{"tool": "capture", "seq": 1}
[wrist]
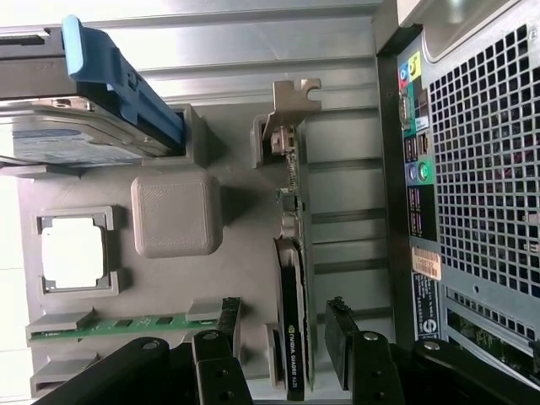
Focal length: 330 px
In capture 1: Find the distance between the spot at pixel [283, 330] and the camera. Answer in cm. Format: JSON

{"answer_cm": 18.1}

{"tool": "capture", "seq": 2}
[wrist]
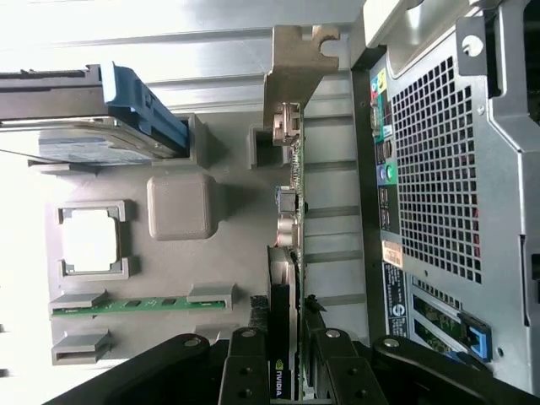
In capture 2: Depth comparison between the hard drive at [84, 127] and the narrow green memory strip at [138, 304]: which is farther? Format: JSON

{"answer": "narrow green memory strip"}

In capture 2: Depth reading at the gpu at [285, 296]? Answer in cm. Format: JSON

{"answer_cm": 13.5}

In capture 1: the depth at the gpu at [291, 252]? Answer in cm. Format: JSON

{"answer_cm": 18.1}

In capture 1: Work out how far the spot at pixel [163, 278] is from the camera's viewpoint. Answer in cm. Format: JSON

{"answer_cm": 25.2}

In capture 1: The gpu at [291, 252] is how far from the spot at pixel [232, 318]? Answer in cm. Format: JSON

{"answer_cm": 6.3}

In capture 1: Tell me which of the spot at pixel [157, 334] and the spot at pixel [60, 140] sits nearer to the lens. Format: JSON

{"answer": "spot at pixel [60, 140]"}

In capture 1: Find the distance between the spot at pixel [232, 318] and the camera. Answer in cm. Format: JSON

{"answer_cm": 12.6}

